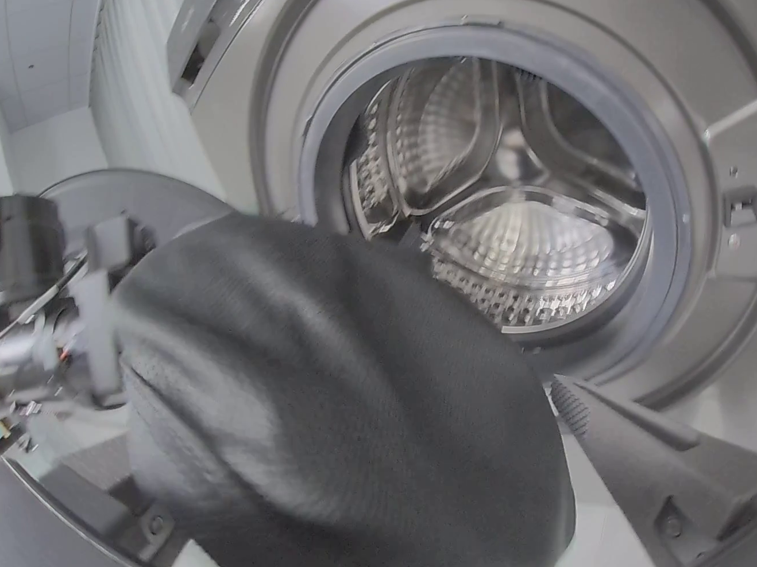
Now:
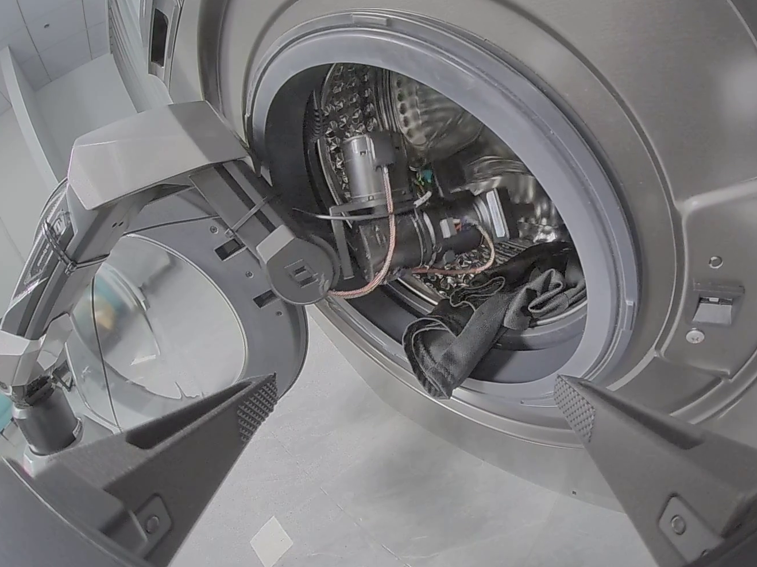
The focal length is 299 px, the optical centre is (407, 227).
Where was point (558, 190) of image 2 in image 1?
[632, 137]
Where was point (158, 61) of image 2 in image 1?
[189, 78]
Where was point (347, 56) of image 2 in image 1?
[453, 50]
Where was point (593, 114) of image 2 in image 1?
[642, 82]
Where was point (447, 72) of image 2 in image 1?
[545, 58]
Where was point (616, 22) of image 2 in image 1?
[651, 24]
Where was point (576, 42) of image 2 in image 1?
[628, 38]
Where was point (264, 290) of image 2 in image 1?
hidden
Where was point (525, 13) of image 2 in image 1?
[596, 21]
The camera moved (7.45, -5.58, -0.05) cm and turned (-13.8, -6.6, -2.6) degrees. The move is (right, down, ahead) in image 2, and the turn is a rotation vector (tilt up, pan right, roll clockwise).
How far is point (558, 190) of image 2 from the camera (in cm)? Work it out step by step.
Same point in image 1: (632, 137)
Lens distortion: too large to triangulate
Estimated depth: about 10.1 cm
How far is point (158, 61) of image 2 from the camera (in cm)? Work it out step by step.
Same point in image 1: (189, 78)
Lens distortion: too large to triangulate
Estimated depth: about 26.9 cm
